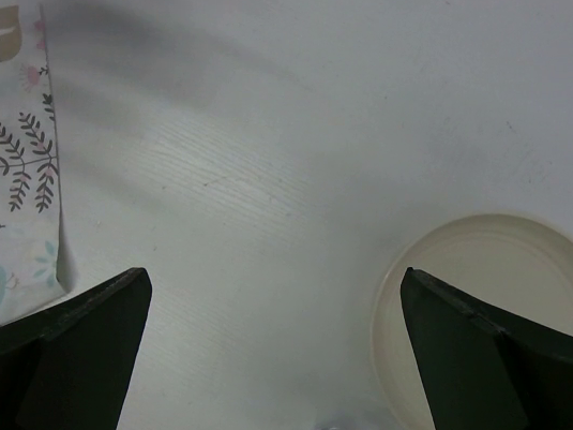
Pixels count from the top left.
- what is distance of the surface at (313, 373) to the camera
- 0.344 m
- Say how far the surface at (313, 373) is from the surface at (60, 327).
- 0.285 m
- What's the distance from my viewpoint to the surface at (492, 152)?
- 0.363 m
- what depth is the surface at (60, 327) at
- 0.089 m
- Need depth of the surface at (236, 293) from the camera.
- 0.348 m
